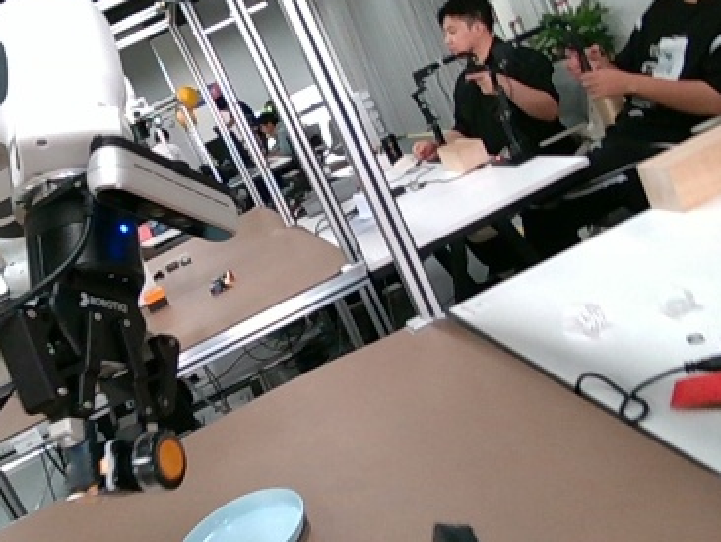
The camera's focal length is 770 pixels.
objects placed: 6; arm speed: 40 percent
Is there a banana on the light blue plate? No, there isn't.
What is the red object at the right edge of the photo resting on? The white tabletop
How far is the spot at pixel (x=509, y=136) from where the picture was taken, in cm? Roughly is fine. 265
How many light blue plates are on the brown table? There is one light blue plate.
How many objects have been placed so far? 6 objects have been placed so far.
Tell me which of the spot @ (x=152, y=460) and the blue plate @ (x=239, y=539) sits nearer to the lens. spot @ (x=152, y=460)
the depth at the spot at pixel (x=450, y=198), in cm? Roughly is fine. 256
